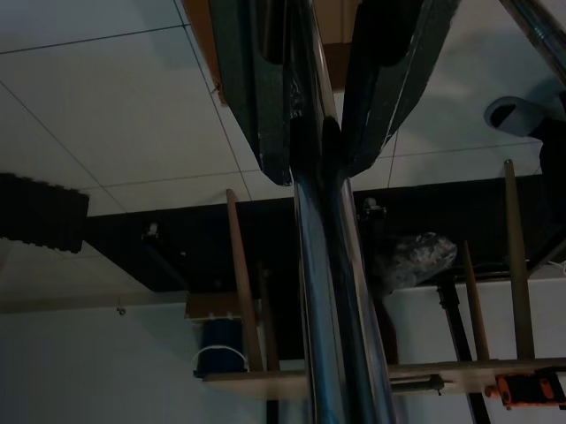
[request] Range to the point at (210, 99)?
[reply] The depth of the point at (210, 99) is 97.6 centimeters.
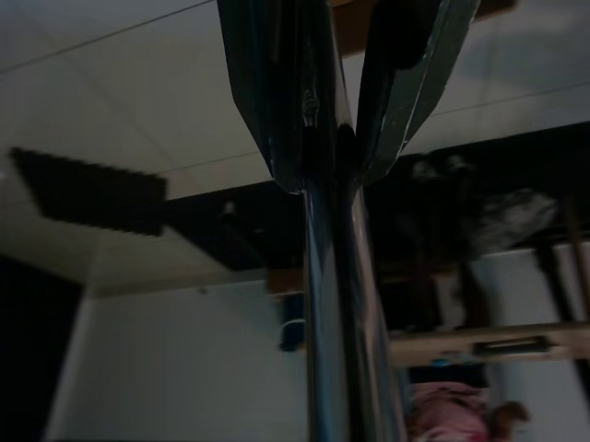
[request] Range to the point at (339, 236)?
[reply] The depth of the point at (339, 236) is 8.1 centimeters.
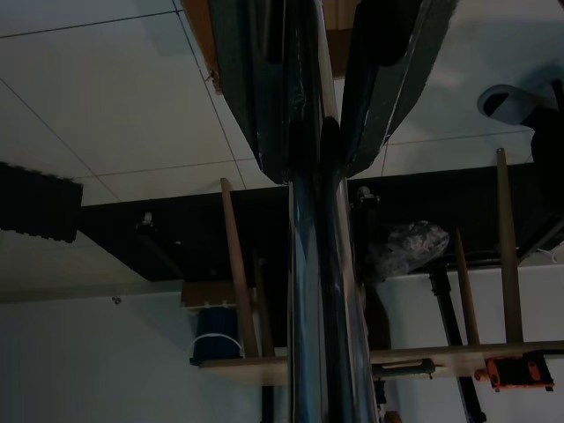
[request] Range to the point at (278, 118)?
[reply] The depth of the point at (278, 118) is 7.8 centimeters.
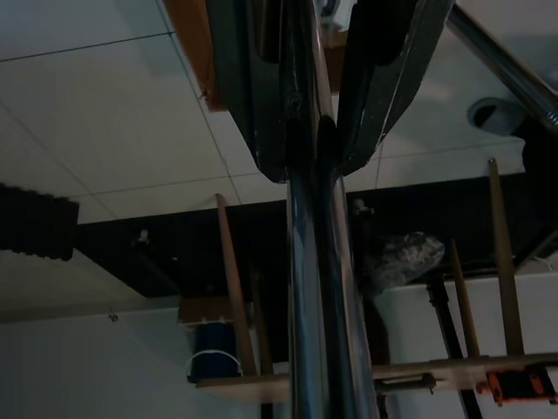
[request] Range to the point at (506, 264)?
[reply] The depth of the point at (506, 264) is 107.8 centimeters.
